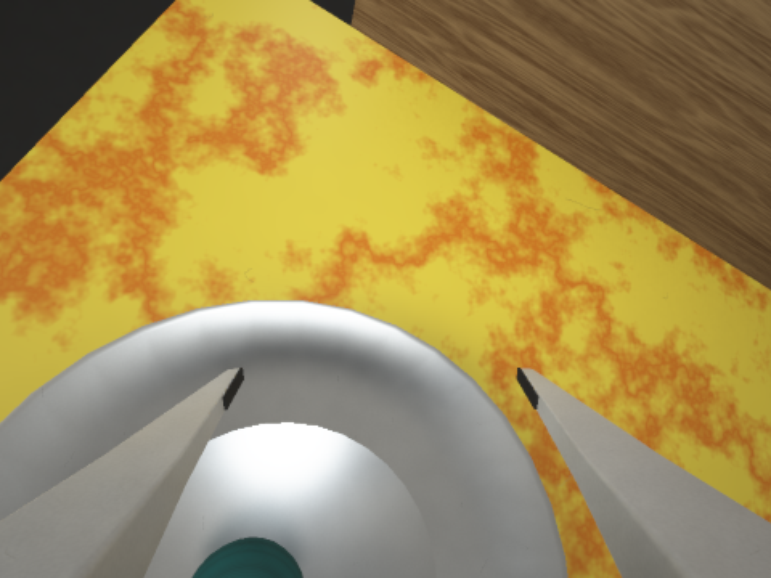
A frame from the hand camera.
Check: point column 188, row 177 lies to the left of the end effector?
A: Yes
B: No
A
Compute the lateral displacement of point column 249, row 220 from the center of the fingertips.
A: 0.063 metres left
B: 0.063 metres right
A
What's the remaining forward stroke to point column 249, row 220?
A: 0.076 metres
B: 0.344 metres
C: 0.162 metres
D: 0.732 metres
A
